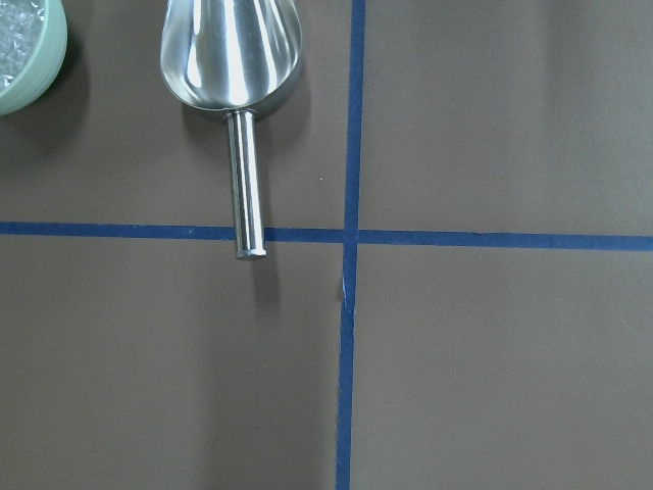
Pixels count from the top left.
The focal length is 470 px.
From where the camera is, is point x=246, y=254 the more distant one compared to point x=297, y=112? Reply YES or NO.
NO
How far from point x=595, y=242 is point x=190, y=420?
roughly 313 millimeters
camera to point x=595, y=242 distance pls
roughly 325 millimeters
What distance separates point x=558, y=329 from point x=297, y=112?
roughly 240 millimeters
